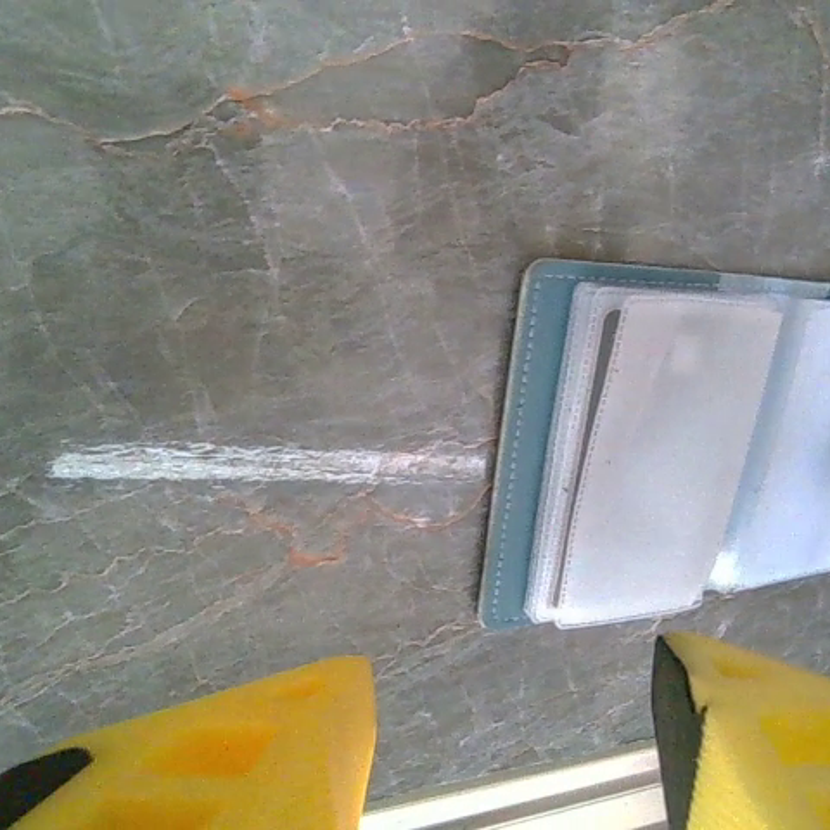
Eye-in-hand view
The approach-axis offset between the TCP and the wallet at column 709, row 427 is 9.7 cm.
